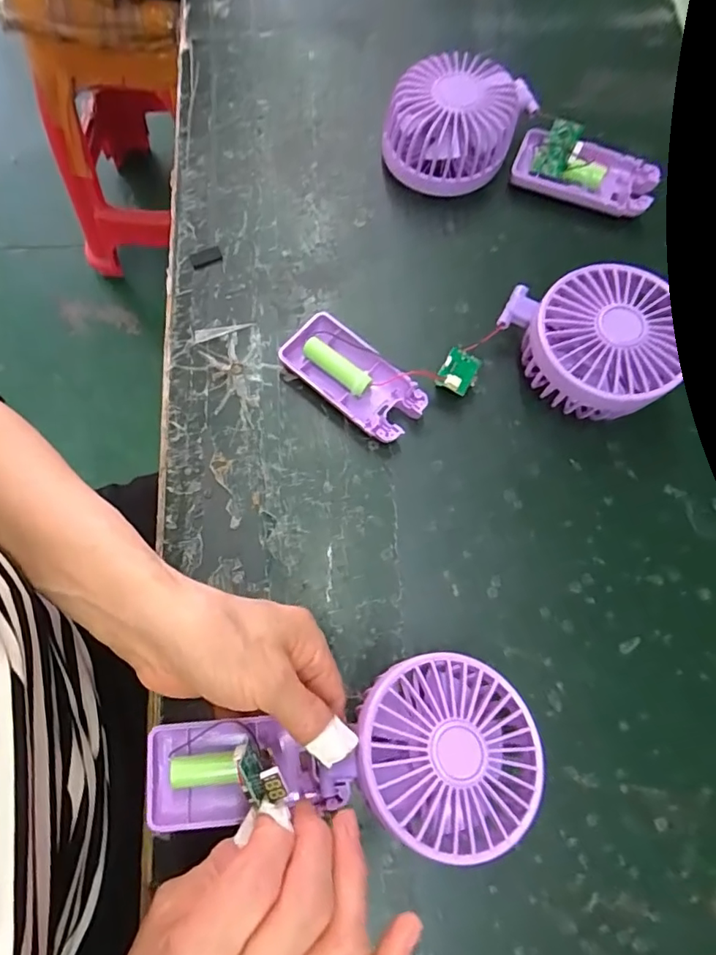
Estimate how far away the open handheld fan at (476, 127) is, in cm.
35.6
